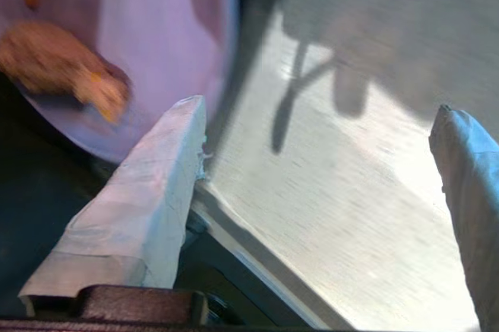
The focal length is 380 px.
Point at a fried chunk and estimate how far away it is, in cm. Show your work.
Pixel: (49, 63)
Opposite edges: (5, 32), (124, 112)
Apparent size = √((124 - 5)² + (112 - 32)²) = 143 px
Real size ≈ 8.1 cm
Depth = focal length · real size / apparent size = 380 · 8.1 / 143 = 21.5 cm
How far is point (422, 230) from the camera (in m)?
0.253
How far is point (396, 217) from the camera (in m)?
0.259
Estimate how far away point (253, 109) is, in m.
0.277
